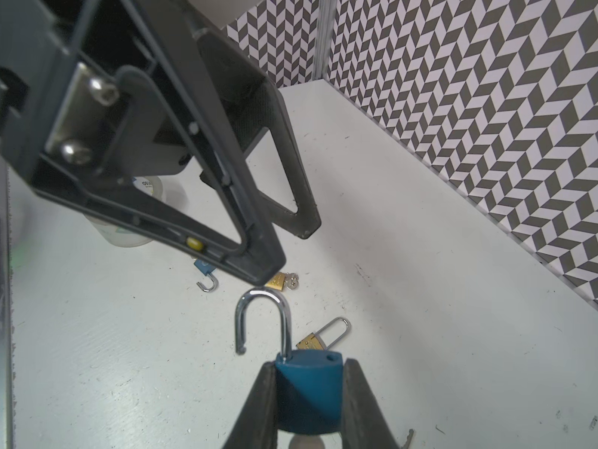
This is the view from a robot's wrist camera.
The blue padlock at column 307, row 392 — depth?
Roughly 8.0 centimetres from the viewpoint.
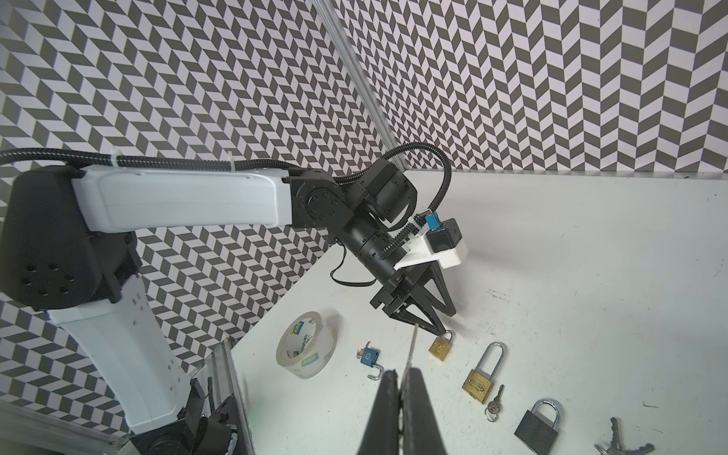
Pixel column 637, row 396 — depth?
Roughly 21.4 centimetres from the viewpoint.
